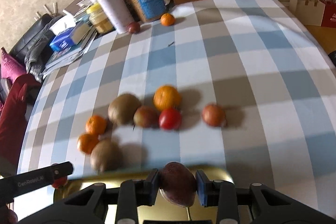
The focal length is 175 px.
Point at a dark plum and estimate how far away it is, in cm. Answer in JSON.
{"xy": [177, 184], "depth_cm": 12.5}
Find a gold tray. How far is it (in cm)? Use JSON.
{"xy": [221, 173], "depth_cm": 21.3}
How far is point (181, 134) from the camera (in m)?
0.272
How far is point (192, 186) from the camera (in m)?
0.127
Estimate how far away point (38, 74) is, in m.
0.662
